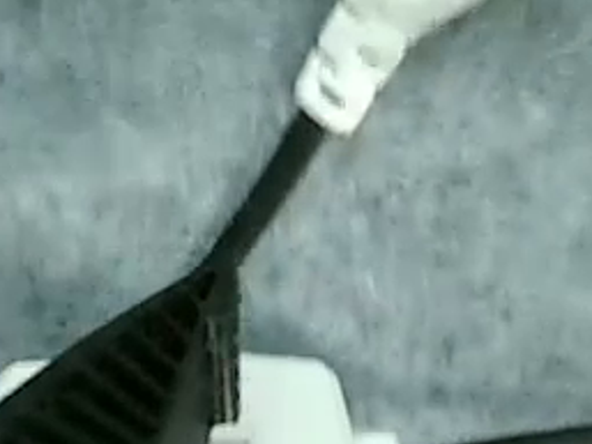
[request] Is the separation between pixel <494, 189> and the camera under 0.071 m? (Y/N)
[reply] N
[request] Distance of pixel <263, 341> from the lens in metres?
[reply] 0.155
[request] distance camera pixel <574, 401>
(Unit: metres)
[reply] 0.158
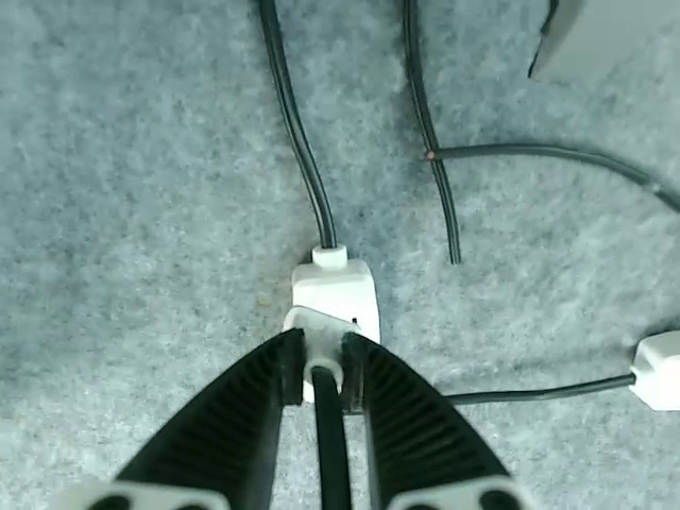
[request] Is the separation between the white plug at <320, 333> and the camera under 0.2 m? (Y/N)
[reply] Y
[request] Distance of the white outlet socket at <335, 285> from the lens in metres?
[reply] 0.159
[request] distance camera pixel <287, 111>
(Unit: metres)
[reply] 0.151
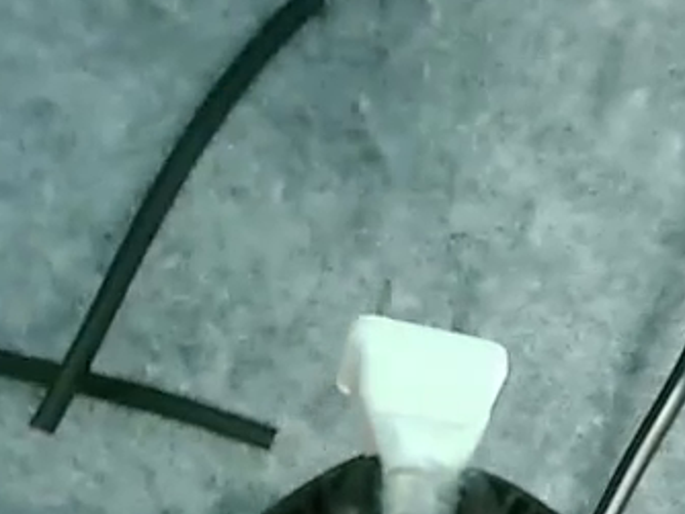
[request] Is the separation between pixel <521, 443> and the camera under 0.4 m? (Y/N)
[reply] Y
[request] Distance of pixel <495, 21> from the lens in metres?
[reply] 0.163
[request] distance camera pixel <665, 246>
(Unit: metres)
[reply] 0.168
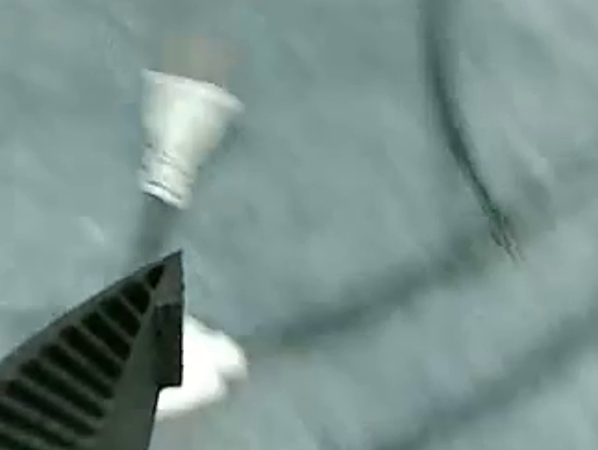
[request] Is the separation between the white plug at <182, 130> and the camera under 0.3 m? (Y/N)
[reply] Y
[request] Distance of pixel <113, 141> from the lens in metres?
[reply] 0.263
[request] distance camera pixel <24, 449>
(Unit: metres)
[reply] 0.090
